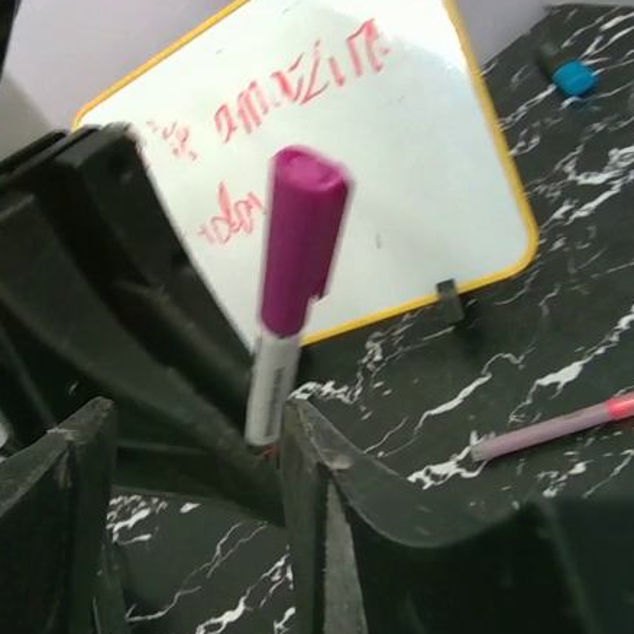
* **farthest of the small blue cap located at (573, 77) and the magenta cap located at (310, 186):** small blue cap
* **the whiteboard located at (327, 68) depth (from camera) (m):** 0.47
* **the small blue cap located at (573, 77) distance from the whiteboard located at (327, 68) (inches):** 11
